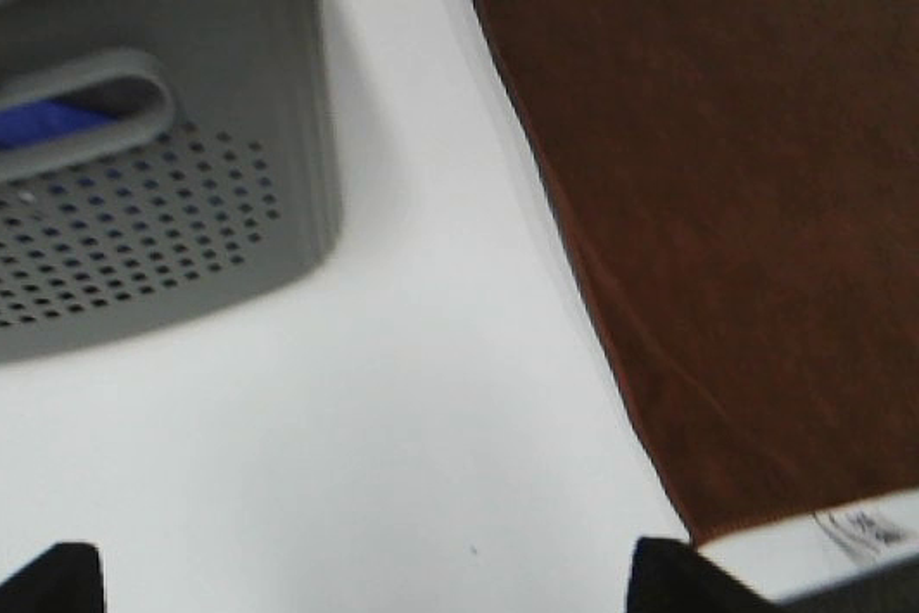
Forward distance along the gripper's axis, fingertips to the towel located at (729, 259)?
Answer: around 290 mm
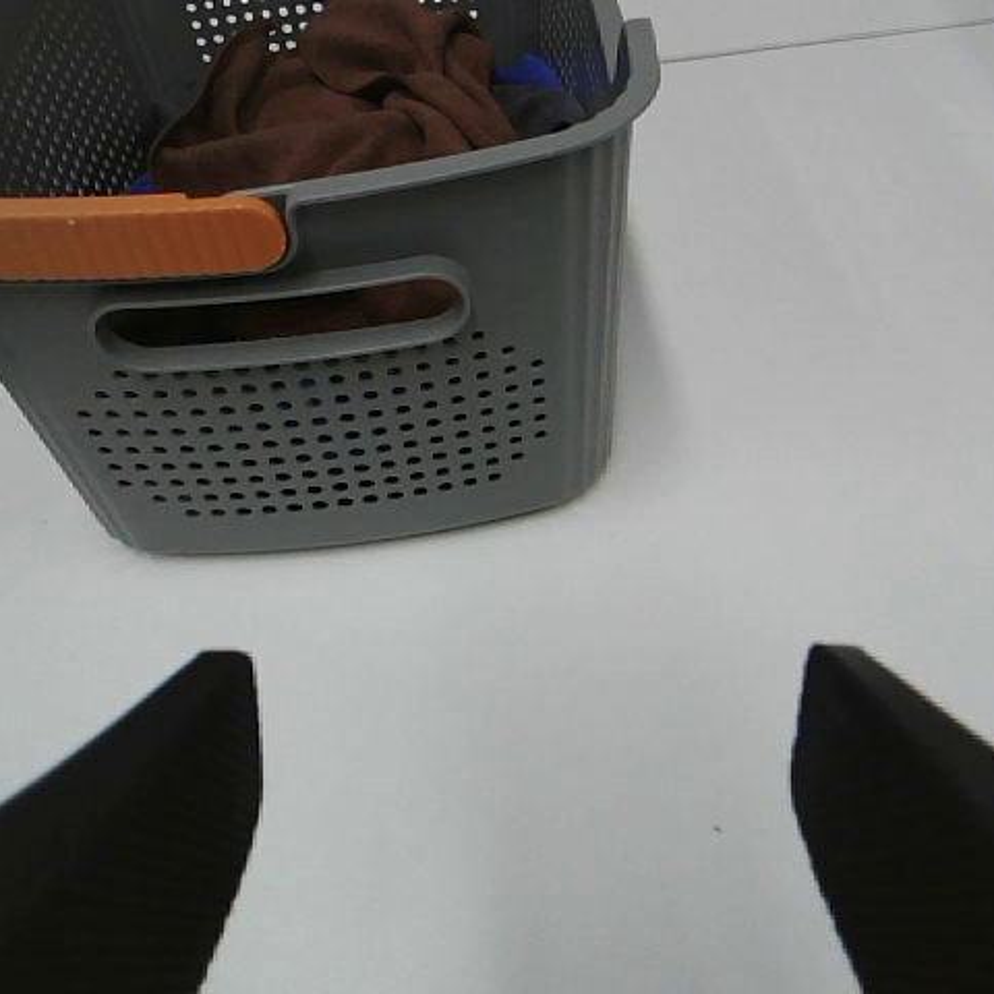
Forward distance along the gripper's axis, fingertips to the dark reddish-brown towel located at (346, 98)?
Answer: around 422 mm
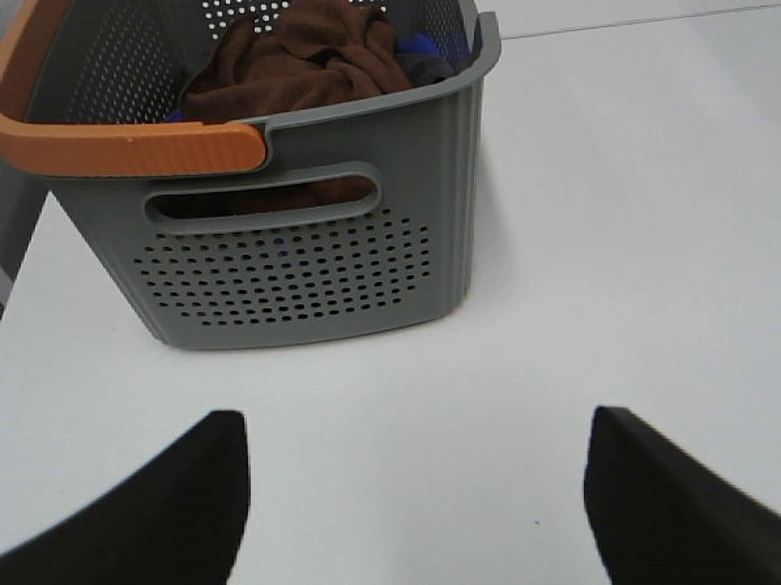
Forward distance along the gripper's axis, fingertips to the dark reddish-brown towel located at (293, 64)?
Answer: around 420 mm
